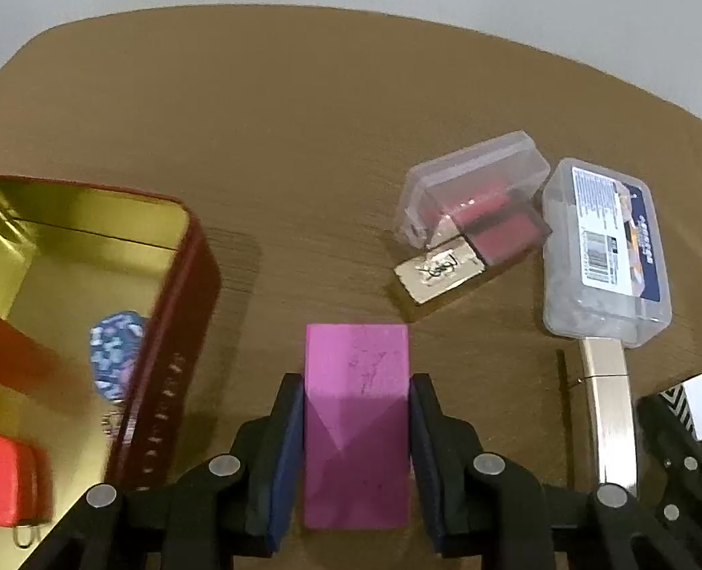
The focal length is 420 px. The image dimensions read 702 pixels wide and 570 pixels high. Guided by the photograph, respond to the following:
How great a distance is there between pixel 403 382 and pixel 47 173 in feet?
0.897

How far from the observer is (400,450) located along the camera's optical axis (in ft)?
0.353

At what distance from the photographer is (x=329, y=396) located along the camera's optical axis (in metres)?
0.113

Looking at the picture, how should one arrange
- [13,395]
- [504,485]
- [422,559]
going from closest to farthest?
1. [504,485]
2. [422,559]
3. [13,395]

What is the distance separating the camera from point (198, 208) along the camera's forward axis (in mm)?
211

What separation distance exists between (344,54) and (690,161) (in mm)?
287

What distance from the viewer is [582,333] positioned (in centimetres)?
16.9

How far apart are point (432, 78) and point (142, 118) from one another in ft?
0.670

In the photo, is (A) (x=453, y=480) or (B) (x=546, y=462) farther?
(B) (x=546, y=462)

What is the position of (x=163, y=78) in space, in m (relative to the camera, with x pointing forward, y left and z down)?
(0.271, 0.145, -0.157)

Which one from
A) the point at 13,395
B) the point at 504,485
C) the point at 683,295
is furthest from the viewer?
the point at 683,295

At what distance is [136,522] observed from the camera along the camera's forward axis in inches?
2.56

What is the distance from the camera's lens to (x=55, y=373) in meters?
0.167

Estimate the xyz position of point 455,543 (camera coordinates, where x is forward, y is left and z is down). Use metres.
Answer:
(0.066, -0.019, 0.048)

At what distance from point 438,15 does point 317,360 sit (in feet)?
1.226

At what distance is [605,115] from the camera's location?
0.257 m

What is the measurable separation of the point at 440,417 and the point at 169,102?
0.881 ft

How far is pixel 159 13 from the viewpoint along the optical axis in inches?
13.09

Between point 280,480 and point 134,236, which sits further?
point 134,236

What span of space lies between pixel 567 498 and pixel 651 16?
0.435 metres

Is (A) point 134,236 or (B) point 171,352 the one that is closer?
(B) point 171,352

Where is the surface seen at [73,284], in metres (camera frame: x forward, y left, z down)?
(0.188, 0.147, 0.000)

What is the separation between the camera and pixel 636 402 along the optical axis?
0.164 m
